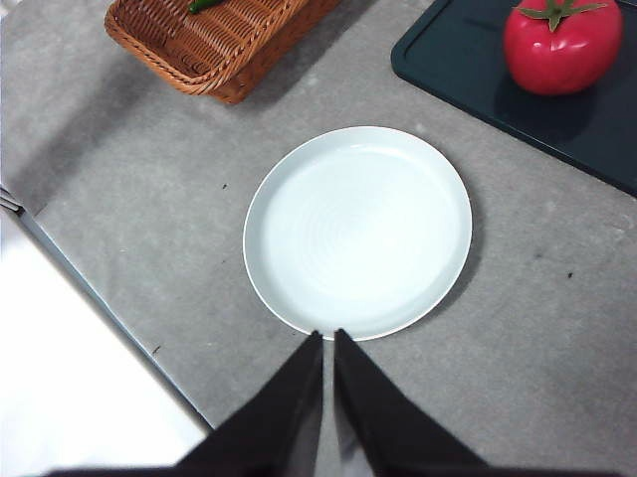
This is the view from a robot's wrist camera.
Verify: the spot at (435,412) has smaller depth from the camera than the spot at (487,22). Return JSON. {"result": true}
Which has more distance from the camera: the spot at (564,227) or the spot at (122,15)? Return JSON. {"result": "spot at (122,15)"}
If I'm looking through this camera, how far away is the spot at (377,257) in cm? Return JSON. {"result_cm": 35.7}
